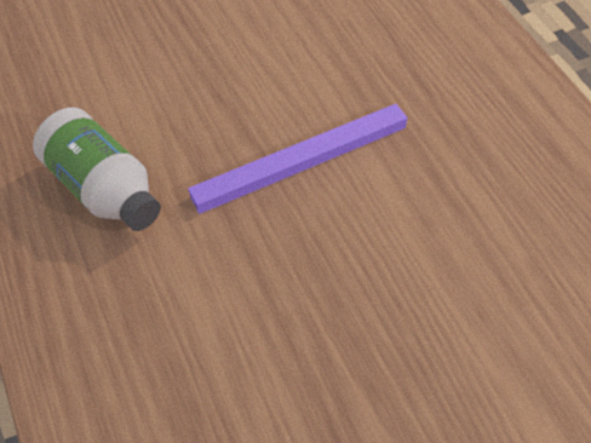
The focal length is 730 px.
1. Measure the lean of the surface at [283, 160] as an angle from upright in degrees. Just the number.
89
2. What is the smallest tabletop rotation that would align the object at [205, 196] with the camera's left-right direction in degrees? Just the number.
28
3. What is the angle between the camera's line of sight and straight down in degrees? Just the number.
34
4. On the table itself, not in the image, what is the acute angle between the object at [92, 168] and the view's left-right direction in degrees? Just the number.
46
